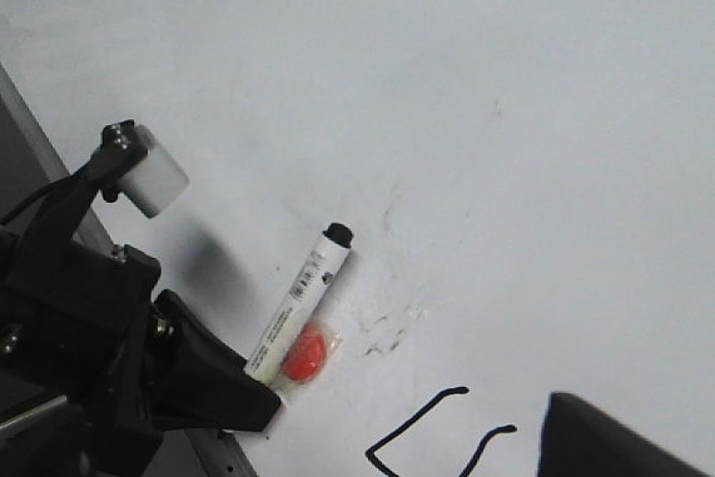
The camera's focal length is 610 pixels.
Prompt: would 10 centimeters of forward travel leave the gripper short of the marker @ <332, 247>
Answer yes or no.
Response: yes

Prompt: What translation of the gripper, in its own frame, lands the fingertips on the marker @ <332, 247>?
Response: right 0.9 centimeters, down 2.1 centimeters, forward 18.7 centimeters

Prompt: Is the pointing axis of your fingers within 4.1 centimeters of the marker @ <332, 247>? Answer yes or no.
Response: yes

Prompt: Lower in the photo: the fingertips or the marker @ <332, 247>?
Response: the fingertips

